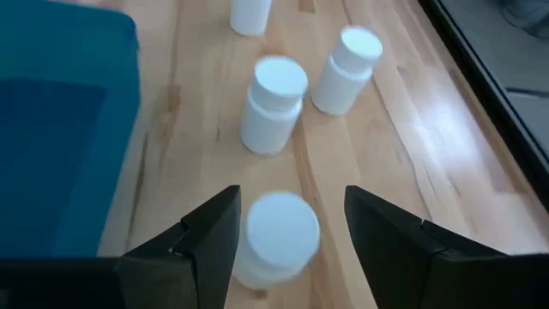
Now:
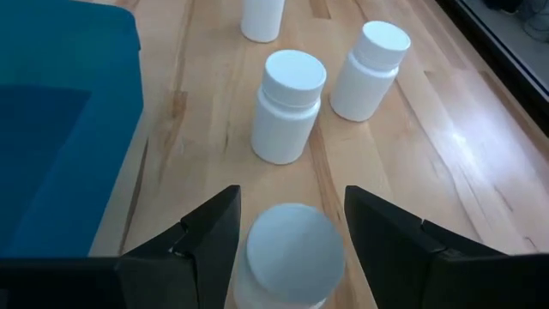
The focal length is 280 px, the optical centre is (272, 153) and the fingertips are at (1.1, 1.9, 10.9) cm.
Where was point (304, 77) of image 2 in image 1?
[288, 84]
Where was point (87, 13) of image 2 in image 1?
[91, 19]
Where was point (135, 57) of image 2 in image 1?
[134, 58]
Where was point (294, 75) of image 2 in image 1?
[280, 82]
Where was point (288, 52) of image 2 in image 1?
[275, 61]
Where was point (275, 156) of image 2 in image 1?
[262, 149]
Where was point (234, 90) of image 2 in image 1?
[224, 84]
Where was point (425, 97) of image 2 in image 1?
[396, 92]
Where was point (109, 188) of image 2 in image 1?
[114, 181]
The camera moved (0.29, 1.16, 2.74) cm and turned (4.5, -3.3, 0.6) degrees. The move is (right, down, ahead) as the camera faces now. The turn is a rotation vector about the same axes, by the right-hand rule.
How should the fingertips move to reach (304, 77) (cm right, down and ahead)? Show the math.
Match in image 1: (288, 84)
Lens distortion: small
Without the rotation = (288, 84) rotated by (-4.5, 3.3, -0.6) degrees = (303, 106)
Disparity in y = 106 - 77 = 29 px
Pixels from centre = 106 - 153 = -47 px
Depth = (focal length * move down - pixels from centre * move ahead) / disparity = (280 * 1.16 - (-47) * 2.74) / 29 = (324.8 - (-128.78)) / 29 = 453.58 / 29 = 15.6 cm
Right of the camera = (x - centre x) * depth / focal length = (304 - 272) * 15.6 / 280 = 1.8 cm
Down from the camera = (y - centre y) * depth / focal length = (77 - 153) * 15.6 / 280 = -4.2 cm
Offset = (right, down, depth) - fingertips = (1.8, -4.2, 15.6) - (1.1, 1.9, 10.9) = (0.7, -6.1, 4.7) cm
Would closing now pinch that exact spot? no
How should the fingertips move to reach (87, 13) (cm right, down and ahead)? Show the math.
Match in image 1: (91, 19)
Lens distortion: small
Without the rotation = (91, 19) rotated by (-4.5, 3.3, -0.6) degrees = (117, 51)
Disparity in y = 51 - 13 = 38 px
Pixels from centre = 51 - 153 = -102 px
Depth = (focal length * move down - pixels from centre * move ahead) / disparity = (280 * 1.16 - (-102) * 2.74) / 38 = (324.8 - (-279.48)) / 38 = 604.28 / 38 = 15.9 cm
Right of the camera = (x - centre x) * depth / focal length = (87 - 272) * 15.9 / 280 = -10.5 cm
Down from the camera = (y - centre y) * depth / focal length = (13 - 153) * 15.9 / 280 = -8.0 cm
Offset = (right, down, depth) - fingertips = (-10.5, -8.0, 15.9) - (1.1, 1.9, 10.9) = (-11.6, -9.9, 5.0) cm
Would closing now pinch that exact spot? no
